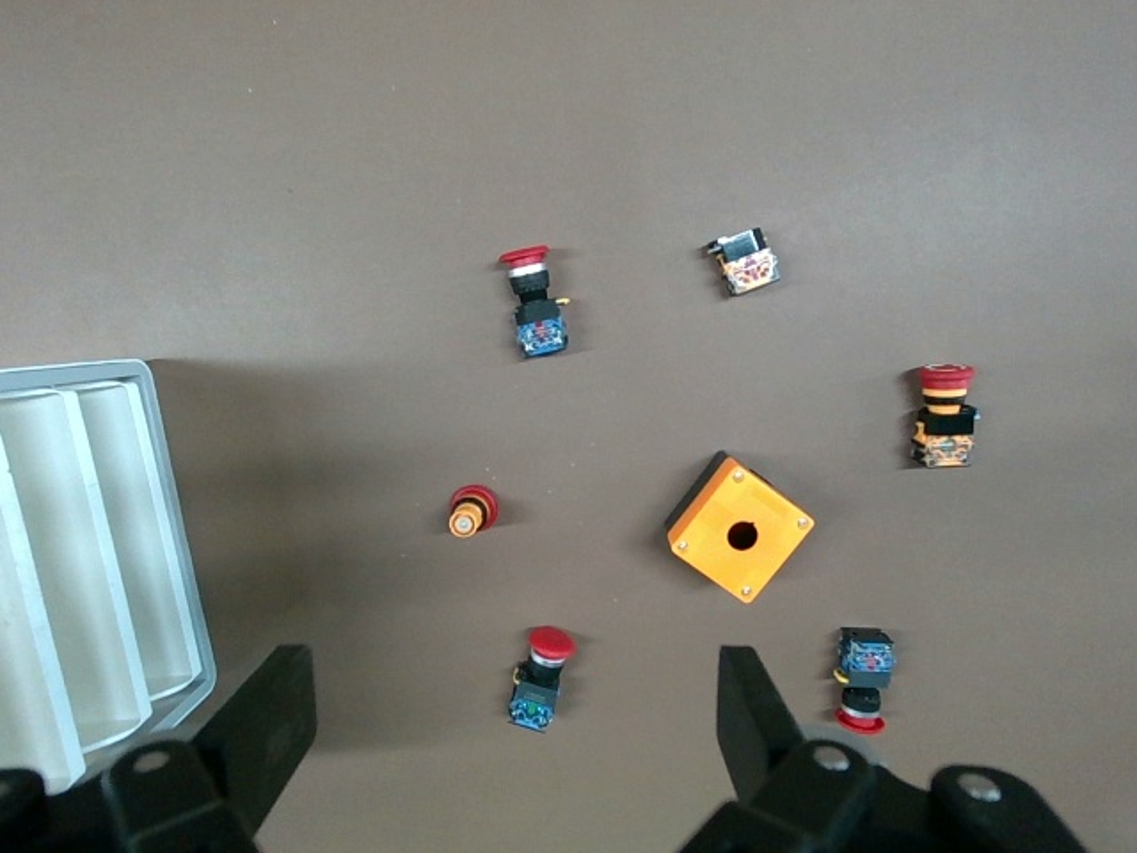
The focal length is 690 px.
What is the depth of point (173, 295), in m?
0.539
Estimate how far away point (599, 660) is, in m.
0.576
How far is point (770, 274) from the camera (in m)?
0.493
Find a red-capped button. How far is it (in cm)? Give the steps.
Position in the image: (551, 640)
Edge pixels: (530, 643), (574, 643)
Size in the image = 574 − 530 = 44 px
Physical size ≈ 3.6 cm
Distance from the camera = focal length × physical size ÷ size in the image = 690 × 3.6 ÷ 44 = 56.5 cm
